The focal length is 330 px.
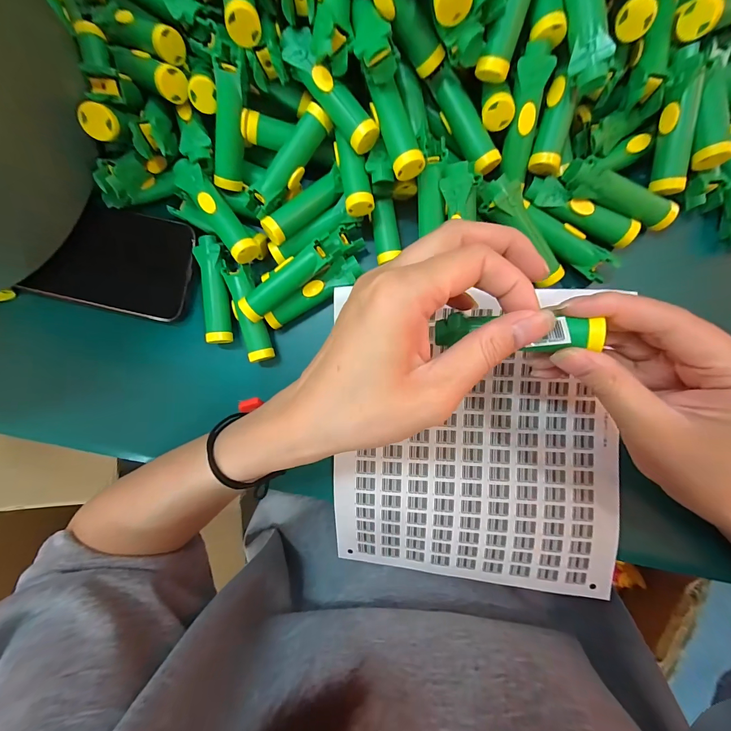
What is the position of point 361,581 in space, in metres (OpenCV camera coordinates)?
(-0.004, 0.194, 0.298)

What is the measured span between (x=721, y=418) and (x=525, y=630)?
189 mm

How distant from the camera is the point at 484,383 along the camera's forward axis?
24.7 centimetres

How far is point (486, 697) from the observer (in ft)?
0.64

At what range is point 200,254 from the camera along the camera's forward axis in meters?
0.25

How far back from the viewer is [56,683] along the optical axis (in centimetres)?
16.4

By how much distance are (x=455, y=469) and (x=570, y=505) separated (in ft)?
0.28

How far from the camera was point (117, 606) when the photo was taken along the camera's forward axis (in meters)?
0.20

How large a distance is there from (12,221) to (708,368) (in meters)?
0.40

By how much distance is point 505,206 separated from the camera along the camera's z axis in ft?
0.70

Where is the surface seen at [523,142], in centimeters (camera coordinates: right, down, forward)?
(10.5, -14.9, 22.1)

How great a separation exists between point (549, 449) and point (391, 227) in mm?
202

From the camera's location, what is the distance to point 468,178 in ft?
0.68

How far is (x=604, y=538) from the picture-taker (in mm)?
242

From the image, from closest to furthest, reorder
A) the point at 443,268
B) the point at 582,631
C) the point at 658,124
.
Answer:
the point at 443,268 → the point at 658,124 → the point at 582,631

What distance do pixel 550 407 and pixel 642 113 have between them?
204 mm

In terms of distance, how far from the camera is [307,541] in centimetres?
36.5

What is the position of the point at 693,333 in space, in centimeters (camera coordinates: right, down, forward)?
(14.2, -1.4, 14.3)

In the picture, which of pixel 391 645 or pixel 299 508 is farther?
pixel 299 508

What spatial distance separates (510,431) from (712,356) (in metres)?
0.12

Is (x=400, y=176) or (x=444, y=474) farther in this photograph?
(x=444, y=474)

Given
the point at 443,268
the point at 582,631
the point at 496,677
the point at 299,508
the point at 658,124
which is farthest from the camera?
the point at 299,508

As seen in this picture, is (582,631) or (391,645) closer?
(391,645)
